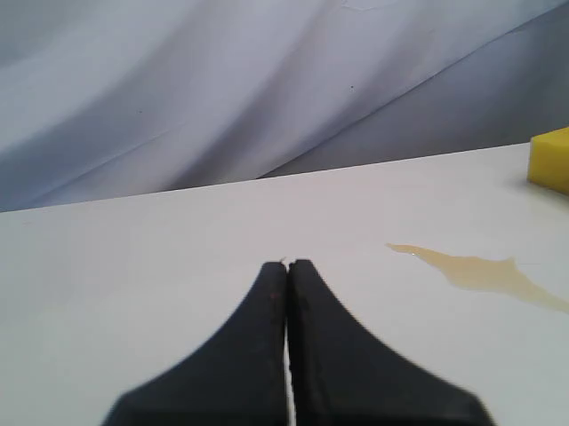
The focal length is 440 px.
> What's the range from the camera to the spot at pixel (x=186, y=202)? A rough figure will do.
53 centimeters.
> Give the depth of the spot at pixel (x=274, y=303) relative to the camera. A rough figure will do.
9 centimeters.
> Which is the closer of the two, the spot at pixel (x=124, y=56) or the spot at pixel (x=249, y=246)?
The spot at pixel (x=249, y=246).
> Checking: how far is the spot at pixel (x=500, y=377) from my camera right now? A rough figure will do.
23 centimeters.
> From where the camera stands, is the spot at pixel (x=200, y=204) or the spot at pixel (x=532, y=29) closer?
The spot at pixel (x=200, y=204).
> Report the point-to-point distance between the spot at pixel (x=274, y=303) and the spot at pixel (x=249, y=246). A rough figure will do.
33 centimeters.
